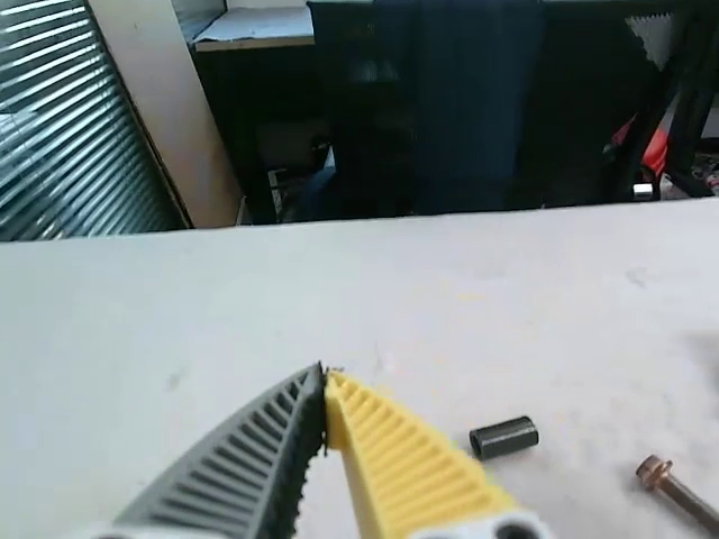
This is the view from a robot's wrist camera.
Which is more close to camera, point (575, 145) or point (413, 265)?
point (413, 265)
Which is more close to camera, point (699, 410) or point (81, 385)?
point (699, 410)
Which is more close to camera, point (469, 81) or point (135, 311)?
point (135, 311)
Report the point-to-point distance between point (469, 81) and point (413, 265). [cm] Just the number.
22.9
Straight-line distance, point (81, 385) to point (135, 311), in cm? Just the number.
8.1
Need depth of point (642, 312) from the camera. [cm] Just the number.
36.8
